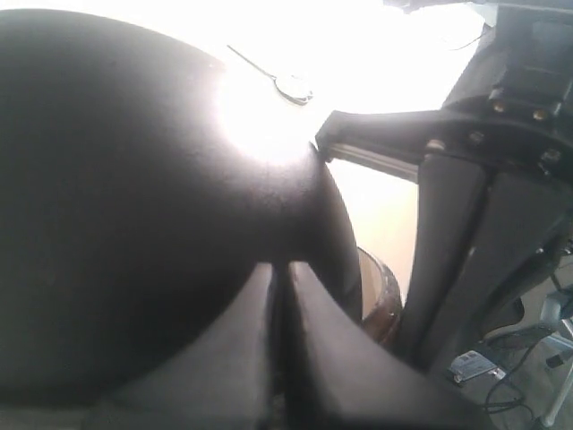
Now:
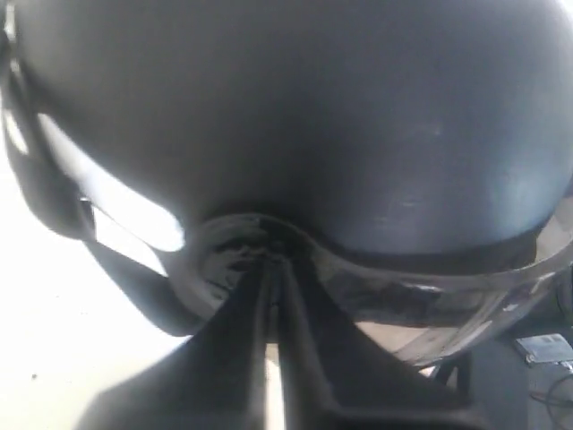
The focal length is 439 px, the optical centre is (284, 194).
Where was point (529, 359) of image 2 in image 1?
[457, 380]
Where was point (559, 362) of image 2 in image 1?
[484, 373]
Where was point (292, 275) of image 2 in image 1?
on the gripper
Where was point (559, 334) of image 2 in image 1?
[473, 350]
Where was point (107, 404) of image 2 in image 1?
on the gripper
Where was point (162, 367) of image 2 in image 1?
on the gripper
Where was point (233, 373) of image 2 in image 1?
on the gripper
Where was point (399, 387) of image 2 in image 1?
on the gripper
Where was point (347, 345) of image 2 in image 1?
on the gripper
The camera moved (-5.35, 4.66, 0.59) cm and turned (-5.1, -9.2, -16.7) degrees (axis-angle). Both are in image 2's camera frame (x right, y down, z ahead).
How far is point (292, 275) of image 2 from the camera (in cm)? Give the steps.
In image 1: it moves with the camera, so can't triangulate
Depth by eye ≈ 10.7 cm
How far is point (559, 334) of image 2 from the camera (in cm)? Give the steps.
In image 1: (473, 350)
Lens distortion: small
Corrected for the turn = (473, 350) rotated by (5.1, 9.2, 16.7) degrees = (503, 377)
Parallax in x = 503 − 559 = -56 px
Pixels from centre = 503 − 284 = 219 px
Depth = (focal length × move right − pixels from centre × move ahead) ÷ parallax = (439 × (-5.35) − 219 × 0.59) ÷ (-56) = (-2348.65 − 129.21) ÷ (-56) = -2477.86 ÷ (-56) = 44.2 cm
